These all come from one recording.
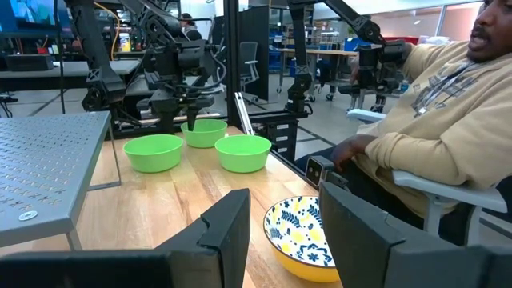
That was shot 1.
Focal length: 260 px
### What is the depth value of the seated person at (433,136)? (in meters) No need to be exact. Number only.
0.55

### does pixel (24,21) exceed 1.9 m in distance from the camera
no

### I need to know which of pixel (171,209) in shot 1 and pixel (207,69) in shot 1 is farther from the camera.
pixel (207,69) in shot 1

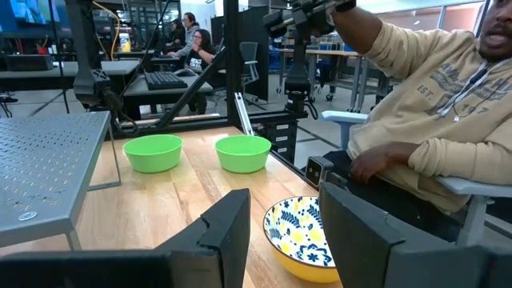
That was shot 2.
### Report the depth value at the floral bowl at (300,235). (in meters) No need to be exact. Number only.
0.34

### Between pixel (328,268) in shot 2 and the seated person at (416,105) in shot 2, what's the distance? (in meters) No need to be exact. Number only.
0.53

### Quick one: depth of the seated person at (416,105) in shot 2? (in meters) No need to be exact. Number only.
0.61

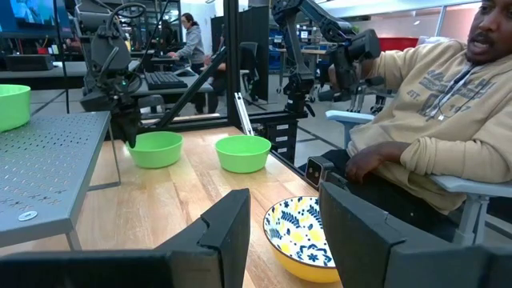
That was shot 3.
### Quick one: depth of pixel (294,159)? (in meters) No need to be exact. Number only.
0.98

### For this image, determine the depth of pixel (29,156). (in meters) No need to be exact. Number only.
0.26

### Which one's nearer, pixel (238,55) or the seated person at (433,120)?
seated person at (433,120)

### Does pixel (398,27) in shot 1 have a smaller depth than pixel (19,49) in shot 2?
no

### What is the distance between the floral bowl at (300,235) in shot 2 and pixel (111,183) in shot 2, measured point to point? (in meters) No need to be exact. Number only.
0.36

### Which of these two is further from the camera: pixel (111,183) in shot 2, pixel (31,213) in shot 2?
pixel (111,183) in shot 2

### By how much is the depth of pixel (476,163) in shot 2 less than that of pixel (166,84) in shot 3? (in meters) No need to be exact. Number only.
0.62

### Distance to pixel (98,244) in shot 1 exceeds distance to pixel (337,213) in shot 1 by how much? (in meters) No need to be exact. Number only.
0.24

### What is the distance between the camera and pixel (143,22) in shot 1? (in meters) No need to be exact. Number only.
0.55

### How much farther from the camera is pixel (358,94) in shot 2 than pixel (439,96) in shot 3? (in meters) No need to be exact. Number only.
2.66

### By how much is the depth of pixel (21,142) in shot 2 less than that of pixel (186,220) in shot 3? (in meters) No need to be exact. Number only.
0.09

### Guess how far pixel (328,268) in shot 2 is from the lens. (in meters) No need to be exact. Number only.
0.24

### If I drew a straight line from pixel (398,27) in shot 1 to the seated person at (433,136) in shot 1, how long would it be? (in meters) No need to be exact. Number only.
3.85

